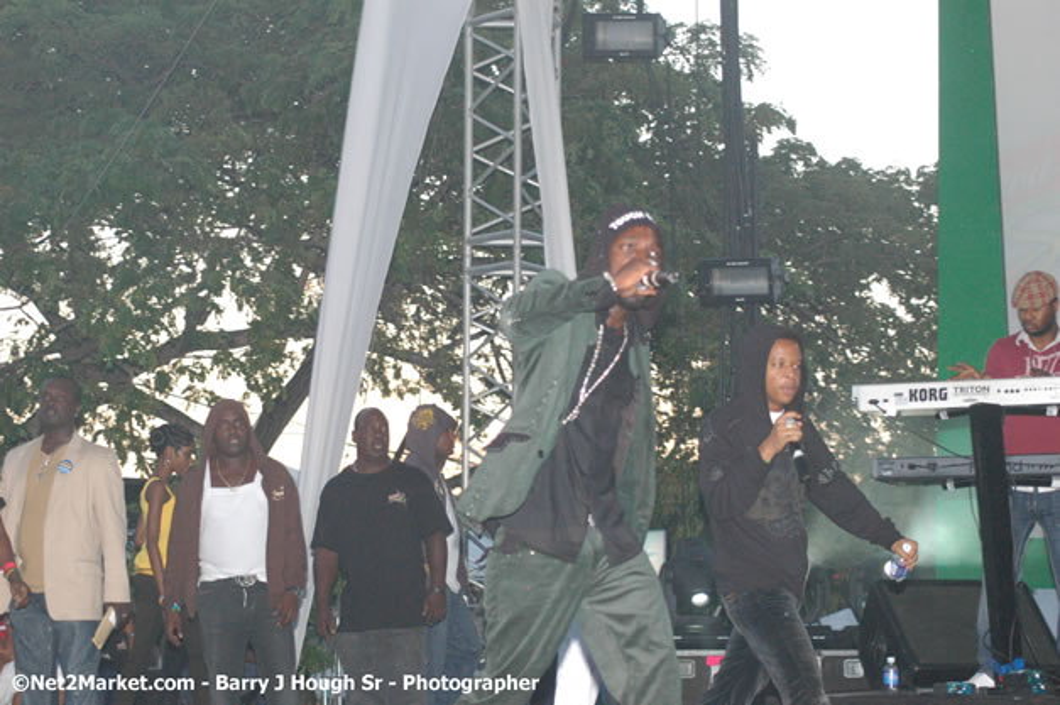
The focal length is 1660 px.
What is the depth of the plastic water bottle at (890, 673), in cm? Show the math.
Opposite edges: (891, 656), (890, 690)
Real size: about 17.3 cm
Size in the image = sqrt((891 - 890)^2 + (690 - 656)^2) = 34 px
Depth = focal length * real size / size in the image = 1660 * 17.3 / 34 = 844.6 cm
